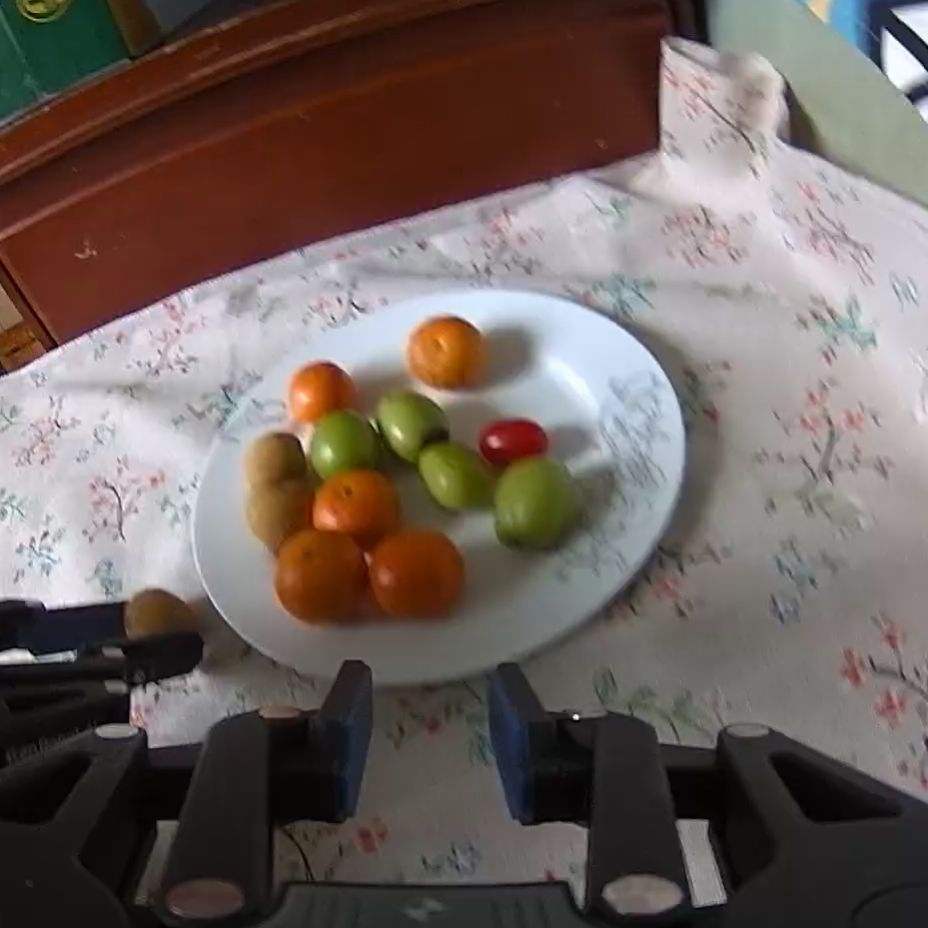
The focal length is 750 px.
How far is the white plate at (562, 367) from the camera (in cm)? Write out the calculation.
Physical size ≈ 20.0 cm
Edge pixels: (198, 572), (677, 404)
Size in the image = √((677 − 198)² + (572 − 404)²) = 508 px
Distance from the camera = focal length × physical size / size in the image = 750 × 20.0 / 508 = 29.5 cm
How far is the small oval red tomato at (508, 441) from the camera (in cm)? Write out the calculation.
Physical size ≈ 2.6 cm
Edge pixels: (480, 452), (542, 429)
Size in the image = √((542 − 480)² + (452 − 429)²) = 66 px
Distance from the camera = focal length × physical size / size in the image = 750 × 2.6 / 66 = 29.5 cm
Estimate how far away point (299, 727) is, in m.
0.10
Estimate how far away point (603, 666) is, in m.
0.23
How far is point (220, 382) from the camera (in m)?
0.39
